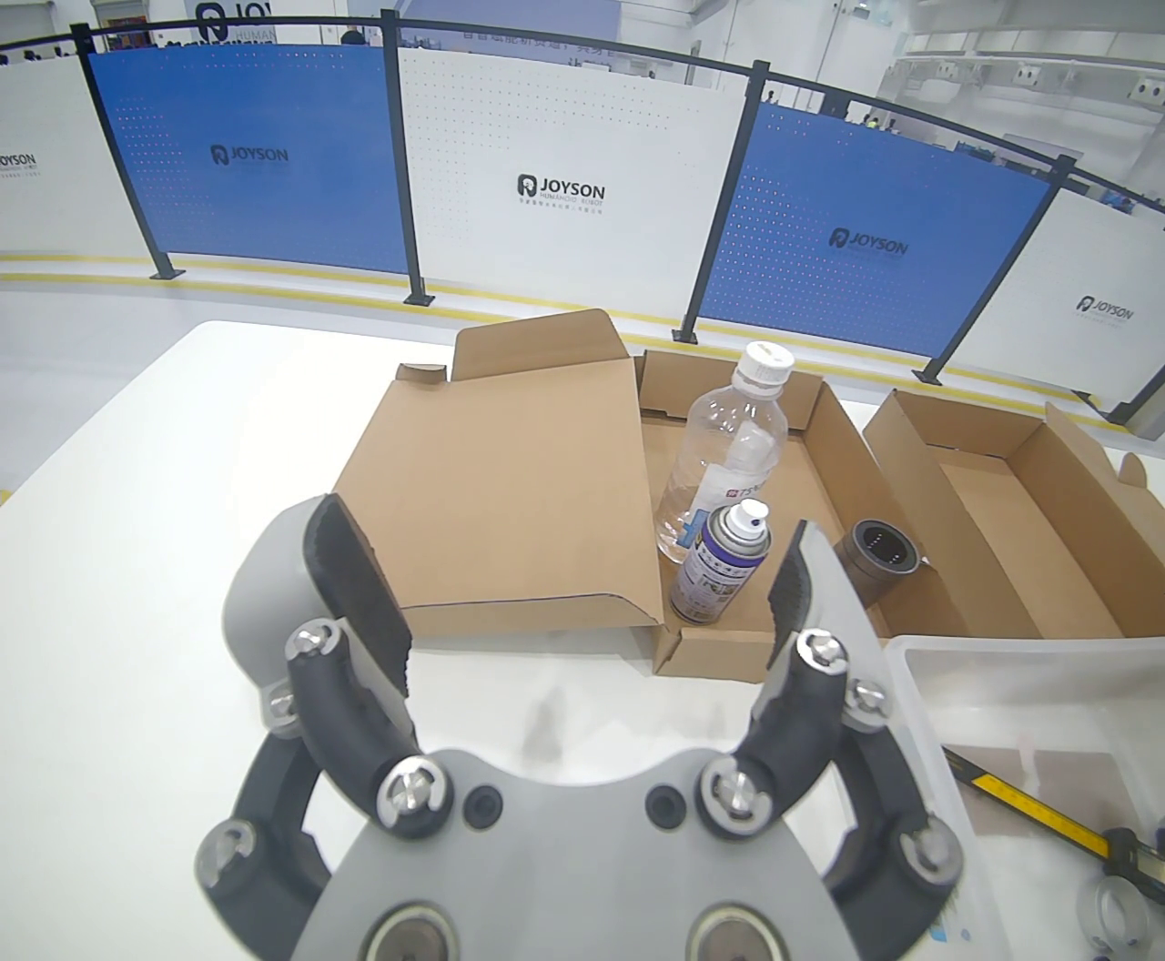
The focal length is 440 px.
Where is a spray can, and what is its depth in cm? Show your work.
Position in the image: (720, 566)
Opposite edges: (694, 540), (749, 578)
Size in the image = √((749 − 694)² + (578 − 540)²) = 67 px
Real size ≈ 4.1 cm
Depth = focal length × real size / size in the image = 440 × 4.1 / 67 = 26.9 cm
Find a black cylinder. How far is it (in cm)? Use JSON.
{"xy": [877, 551], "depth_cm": 32.4}
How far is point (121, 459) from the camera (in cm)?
37.6
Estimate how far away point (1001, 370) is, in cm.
232.2
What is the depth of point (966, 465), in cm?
51.2
